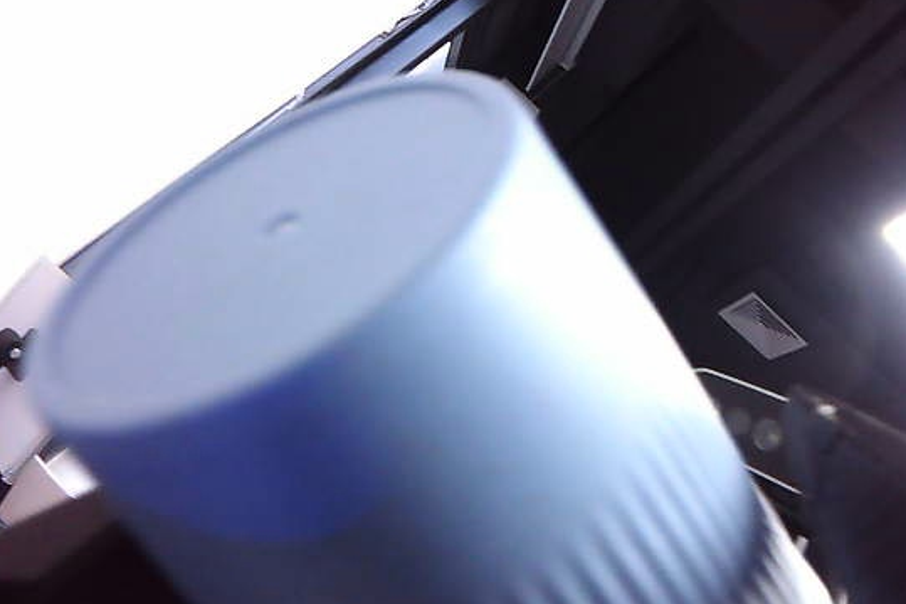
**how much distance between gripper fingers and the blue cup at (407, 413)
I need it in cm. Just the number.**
6.7

